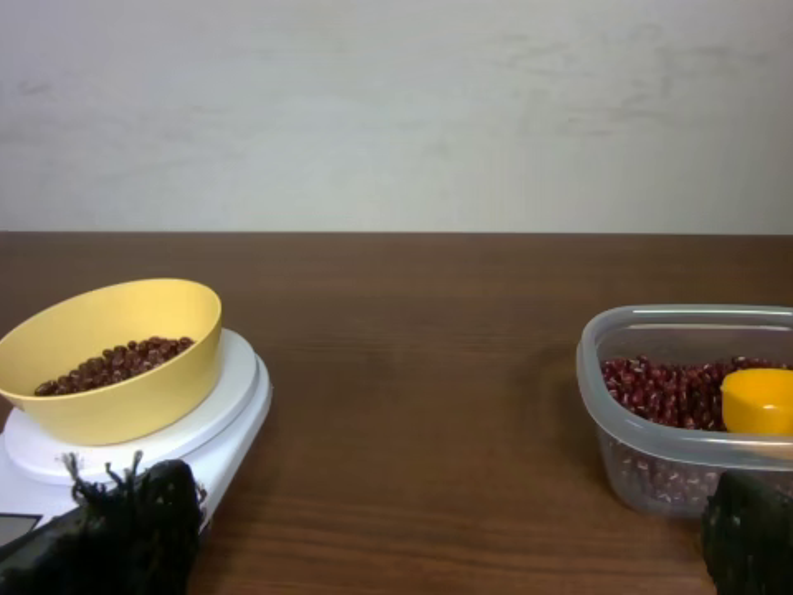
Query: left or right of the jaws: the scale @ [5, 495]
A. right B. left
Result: B
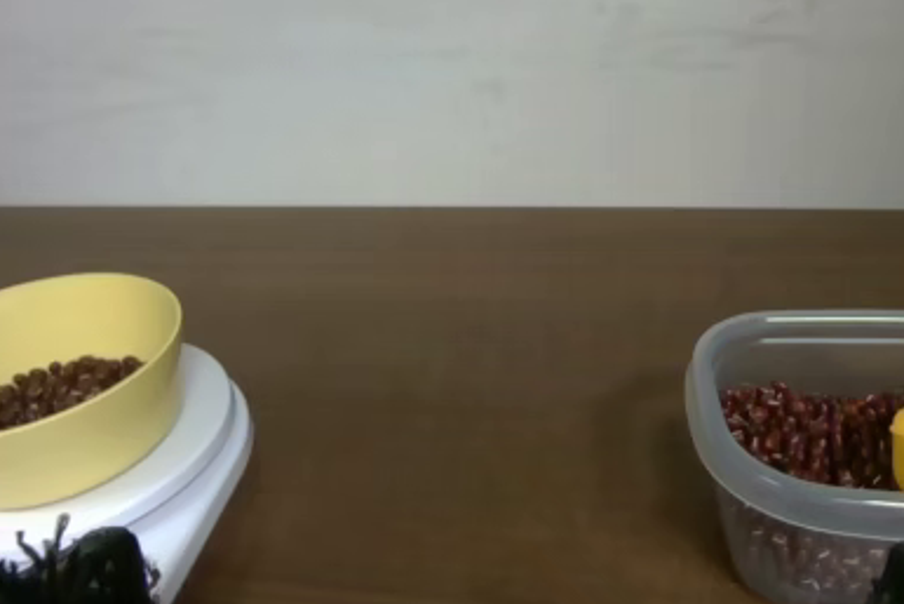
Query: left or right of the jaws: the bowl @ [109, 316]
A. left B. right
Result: A
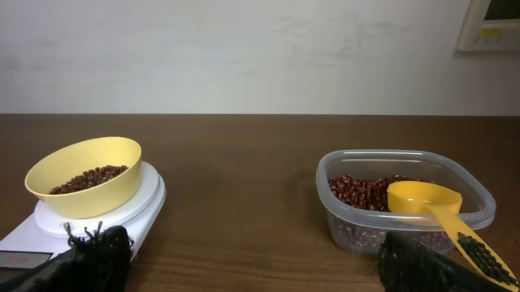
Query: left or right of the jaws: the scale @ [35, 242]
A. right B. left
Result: B
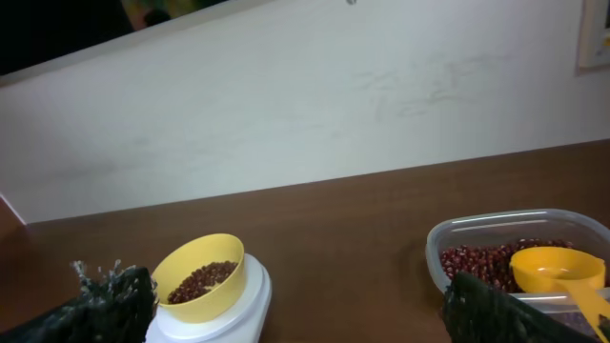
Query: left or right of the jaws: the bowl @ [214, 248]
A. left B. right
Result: A
